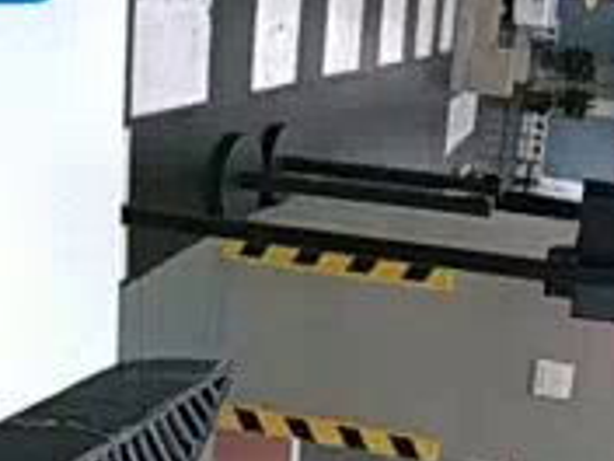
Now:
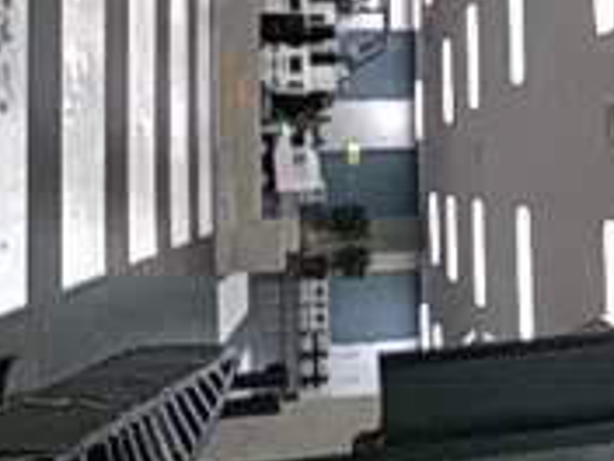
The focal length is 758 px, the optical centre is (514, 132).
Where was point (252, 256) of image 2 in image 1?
[483, 80]
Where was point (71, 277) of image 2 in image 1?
[330, 66]
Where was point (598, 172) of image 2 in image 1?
out of view
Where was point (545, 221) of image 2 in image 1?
out of view
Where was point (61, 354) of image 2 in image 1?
[317, 130]
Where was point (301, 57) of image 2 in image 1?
out of view
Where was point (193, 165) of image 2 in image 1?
out of view
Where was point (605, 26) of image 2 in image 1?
out of view
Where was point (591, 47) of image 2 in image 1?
out of view
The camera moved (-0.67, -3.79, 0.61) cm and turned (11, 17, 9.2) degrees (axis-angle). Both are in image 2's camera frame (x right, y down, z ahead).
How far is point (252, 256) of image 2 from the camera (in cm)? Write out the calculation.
Same point in image 1: (483, 80)
Lens distortion: small
With the camera's turn undone = (483, 80) rotated by (-11, -17, -9.2) degrees = (251, 253)
Shift in y = 253 - 256 = -3 px, too small to triangulate
Depth ~ 626.8 cm
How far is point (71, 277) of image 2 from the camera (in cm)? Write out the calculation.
Same point in image 1: (330, 66)
Lens distortion: small
With the camera's turn undone = (330, 66) rotated by (-11, -17, -9.2) degrees = (66, 268)
Shift in y = 268 - 277 = -9 px, too small to triangulate
Depth ~ 290.3 cm
